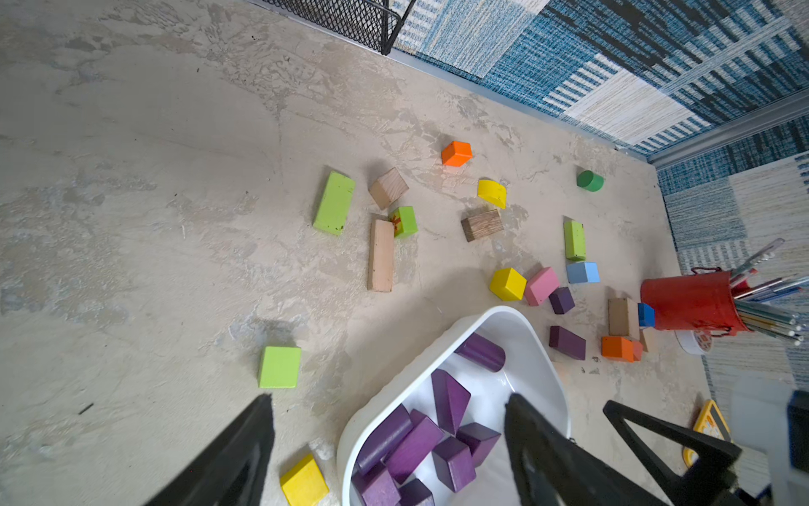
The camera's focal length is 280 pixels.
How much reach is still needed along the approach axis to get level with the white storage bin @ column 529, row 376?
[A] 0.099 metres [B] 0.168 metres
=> [B] 0.168 metres
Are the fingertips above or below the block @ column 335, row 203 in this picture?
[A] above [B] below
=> [B] below
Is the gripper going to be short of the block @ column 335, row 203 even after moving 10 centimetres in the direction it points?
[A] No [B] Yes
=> [B] Yes
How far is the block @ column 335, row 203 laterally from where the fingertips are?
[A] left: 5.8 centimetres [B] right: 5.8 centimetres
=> [A] left: 5.8 centimetres
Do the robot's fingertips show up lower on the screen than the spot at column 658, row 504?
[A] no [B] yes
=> [A] no
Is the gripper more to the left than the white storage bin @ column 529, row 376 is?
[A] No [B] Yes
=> [B] Yes
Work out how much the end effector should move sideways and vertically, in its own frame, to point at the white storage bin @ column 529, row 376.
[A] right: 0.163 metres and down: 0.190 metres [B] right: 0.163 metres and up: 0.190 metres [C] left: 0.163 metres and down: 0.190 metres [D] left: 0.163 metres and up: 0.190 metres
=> [A] right: 0.163 metres and down: 0.190 metres
